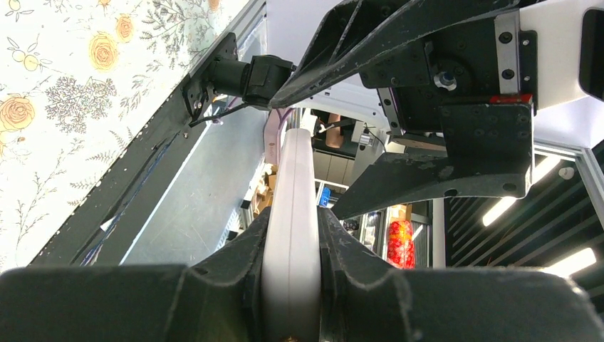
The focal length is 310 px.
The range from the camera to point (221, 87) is 54.6cm.
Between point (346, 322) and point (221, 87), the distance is 53.9cm.
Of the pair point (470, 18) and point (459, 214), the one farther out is point (459, 214).
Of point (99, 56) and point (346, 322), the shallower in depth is point (346, 322).
